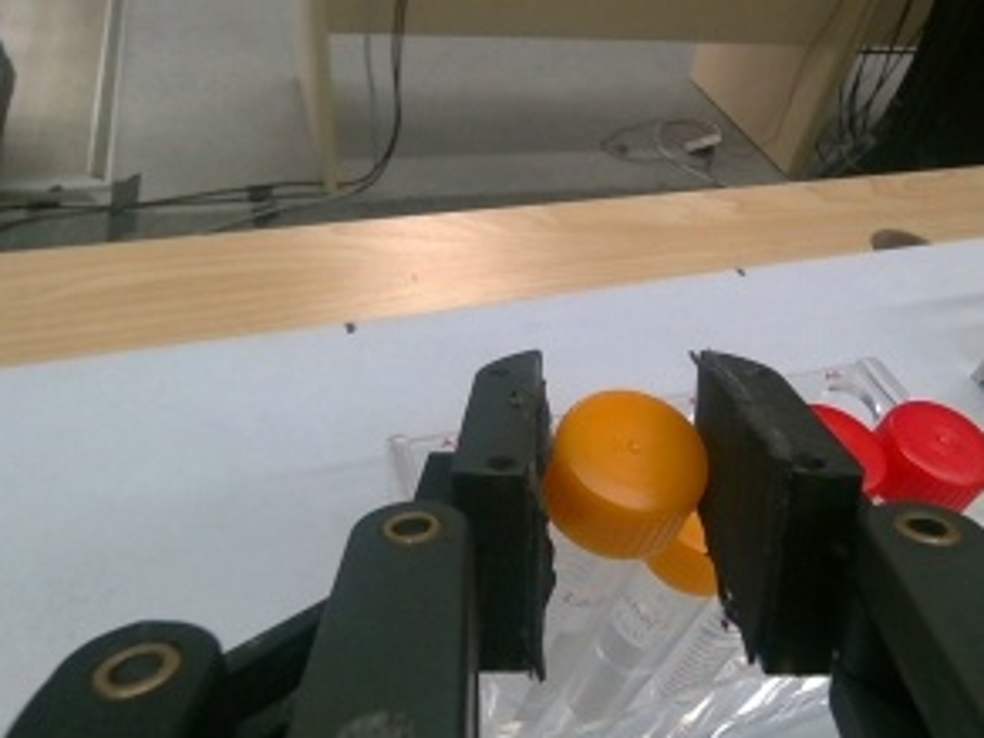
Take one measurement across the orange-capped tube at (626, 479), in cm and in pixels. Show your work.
Real size ≈ 2.2 cm
Endpoints: (626, 392), (626, 557)
Size in pixels = 557 - 392 = 165 px
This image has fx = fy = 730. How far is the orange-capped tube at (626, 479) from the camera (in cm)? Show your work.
Depth = focal length × real size / size in pixels = 730 × 2.2 / 165 = 9.7 cm
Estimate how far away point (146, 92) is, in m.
1.755
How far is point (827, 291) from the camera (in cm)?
38.0
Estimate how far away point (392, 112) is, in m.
1.811
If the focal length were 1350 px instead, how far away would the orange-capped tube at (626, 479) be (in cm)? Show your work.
Depth = focal length × real size / size in pixels = 1350 × 2.2 / 165 = 18.0 cm
